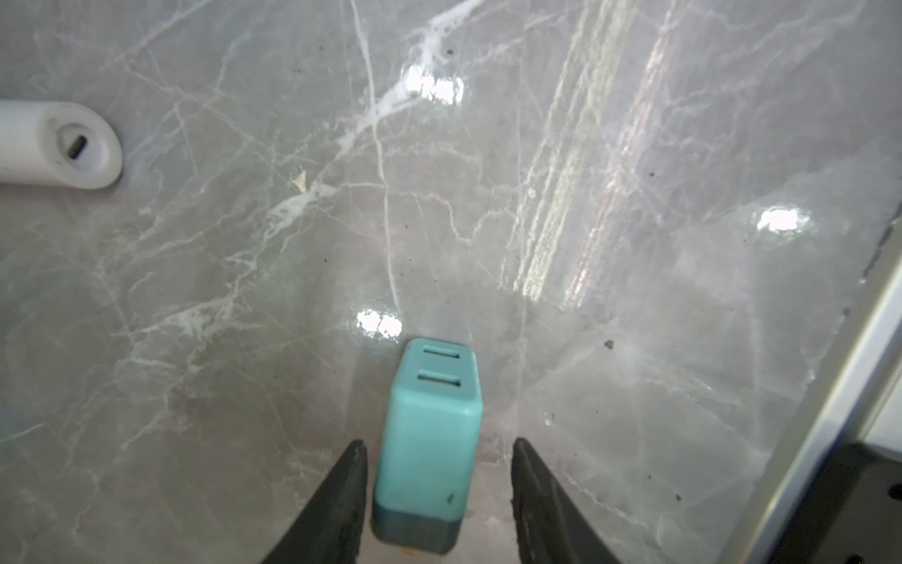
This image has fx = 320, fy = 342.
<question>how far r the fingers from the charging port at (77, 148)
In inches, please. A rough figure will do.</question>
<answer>~6 inches</answer>
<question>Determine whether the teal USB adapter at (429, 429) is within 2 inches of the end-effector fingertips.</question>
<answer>Yes</answer>
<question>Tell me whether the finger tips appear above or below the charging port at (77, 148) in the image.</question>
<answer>Below</answer>
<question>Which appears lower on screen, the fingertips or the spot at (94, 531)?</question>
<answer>The spot at (94, 531)</answer>
